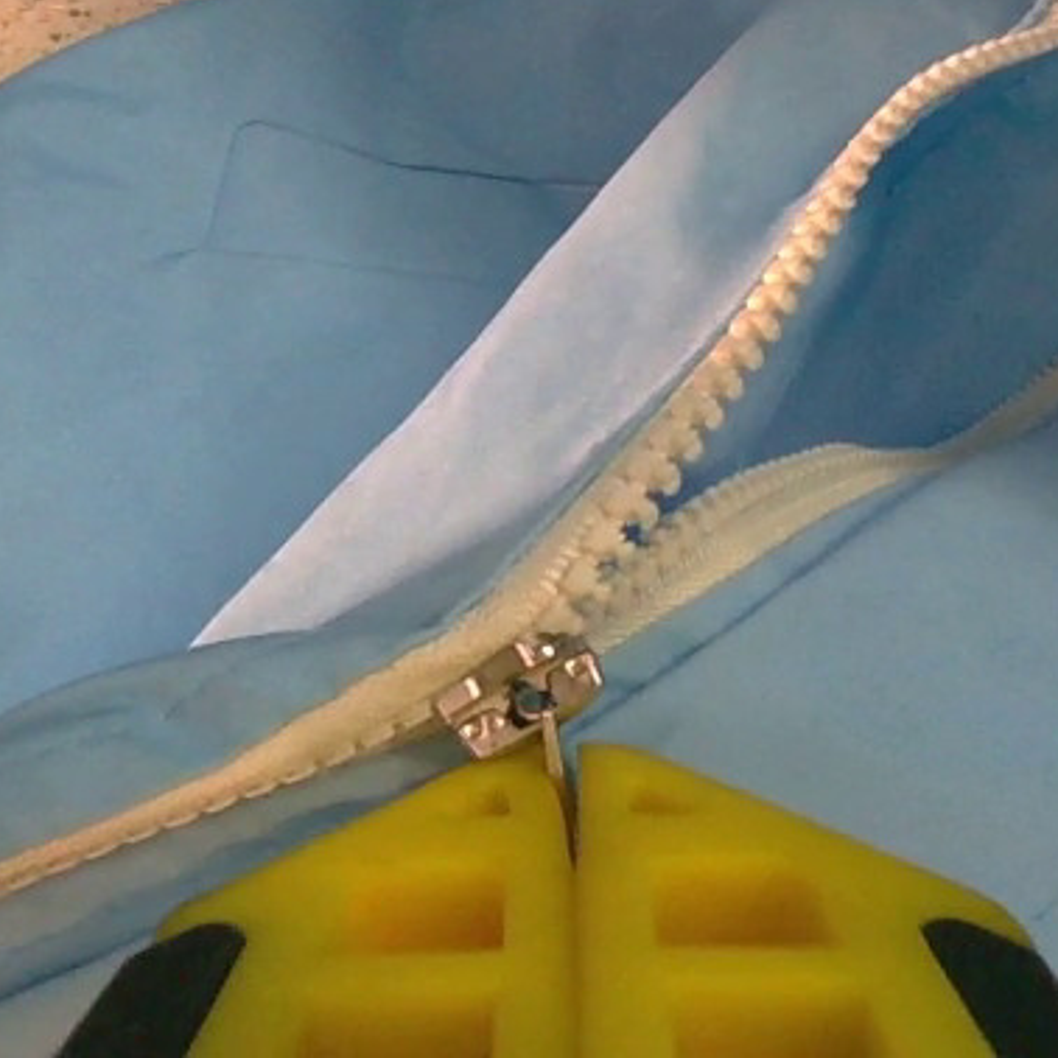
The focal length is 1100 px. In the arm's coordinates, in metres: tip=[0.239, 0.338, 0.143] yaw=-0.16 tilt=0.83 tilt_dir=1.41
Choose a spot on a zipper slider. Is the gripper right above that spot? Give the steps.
Zipper slider: at (519, 701)
Where the gripper would land: (577, 817)
Offset right in the image ~ -0.006 m
Offset up in the image ~ 0.009 m
Image right, in the arm's axes = (cos(yaw), sin(yaw)) = (cos(-0.16), sin(-0.16)) = (0.987, -0.159)
Image up, in the arm's axes = (-sin(yaw), cos(yaw)) = (0.159, 0.987)
Move = offset right * image right + offset up * image up = -0.006 * (0.987, -0.159) + 0.009 * (0.159, 0.987) = (-0.004, 0.010) m
Goal = tip + move = (0.239, 0.338) + (-0.004, 0.010) = (0.235, 0.348) m
Length of the move = sqrt((-0.004)**2 + 0.010**2) = 0.011 m
Lined up (within 0.02 m)? 0.011 < 0.02, so yes
